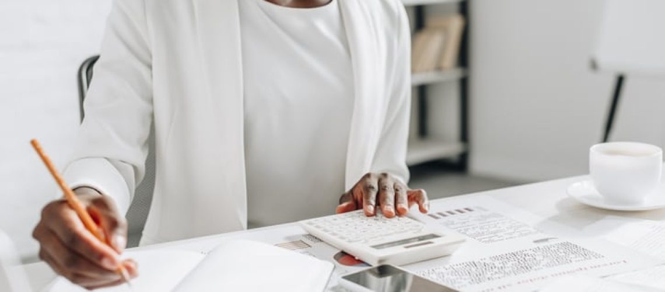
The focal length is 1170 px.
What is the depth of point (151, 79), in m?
1.641
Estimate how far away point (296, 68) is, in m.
1.730
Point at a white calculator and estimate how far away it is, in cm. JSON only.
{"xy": [382, 237], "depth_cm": 134.3}
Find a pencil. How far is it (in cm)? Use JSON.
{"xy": [76, 204], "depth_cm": 115.8}
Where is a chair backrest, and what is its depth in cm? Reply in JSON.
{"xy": [150, 176], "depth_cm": 173.2}
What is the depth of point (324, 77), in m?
1.745
